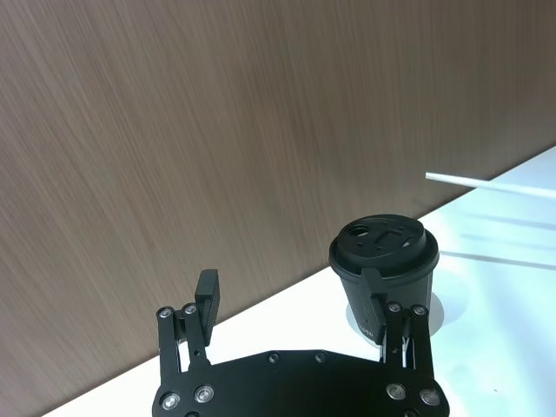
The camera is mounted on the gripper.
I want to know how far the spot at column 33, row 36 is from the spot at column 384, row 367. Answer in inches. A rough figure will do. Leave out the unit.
13
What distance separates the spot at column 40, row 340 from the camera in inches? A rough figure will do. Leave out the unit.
13
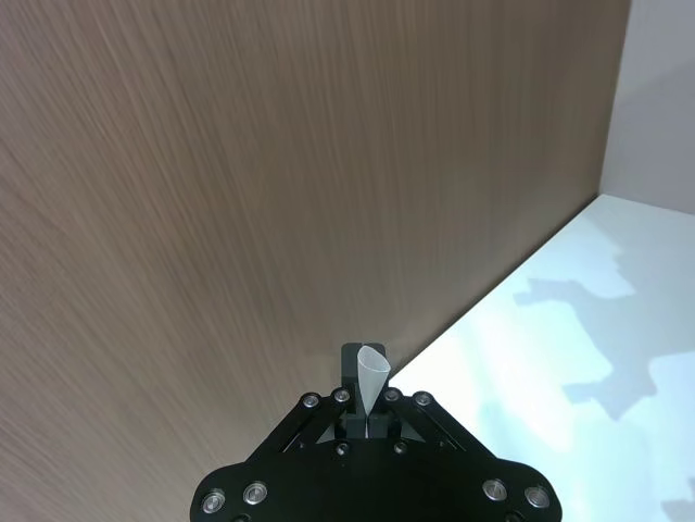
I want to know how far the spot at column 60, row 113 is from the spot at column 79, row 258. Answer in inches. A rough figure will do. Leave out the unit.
3
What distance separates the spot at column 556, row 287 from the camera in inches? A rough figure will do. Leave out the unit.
21
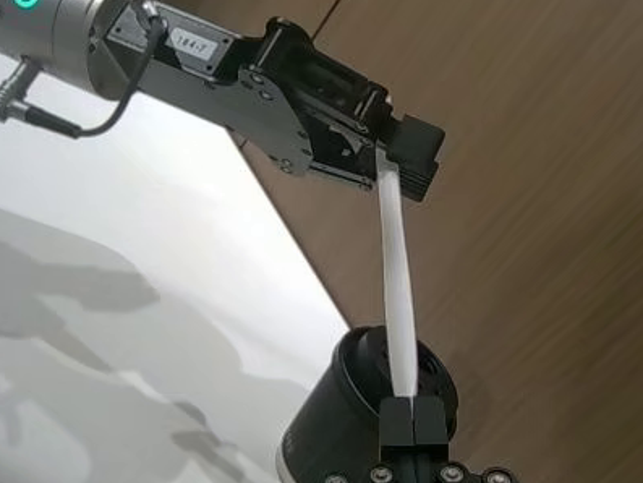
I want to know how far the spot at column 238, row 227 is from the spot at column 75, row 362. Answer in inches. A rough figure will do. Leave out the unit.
10
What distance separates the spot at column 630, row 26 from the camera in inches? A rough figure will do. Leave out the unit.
18
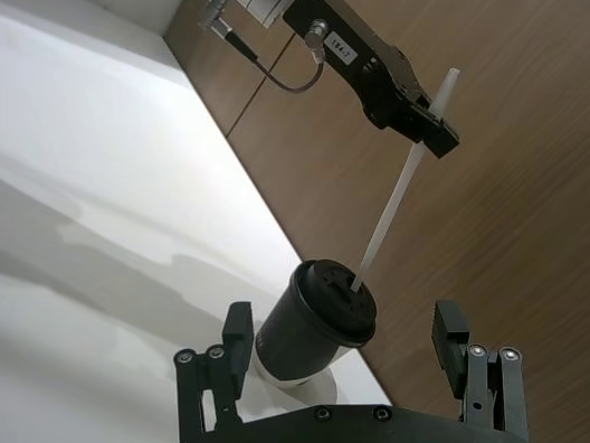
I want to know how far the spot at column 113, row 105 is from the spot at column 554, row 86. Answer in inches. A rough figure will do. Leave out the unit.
21
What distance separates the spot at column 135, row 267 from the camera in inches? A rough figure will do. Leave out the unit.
16
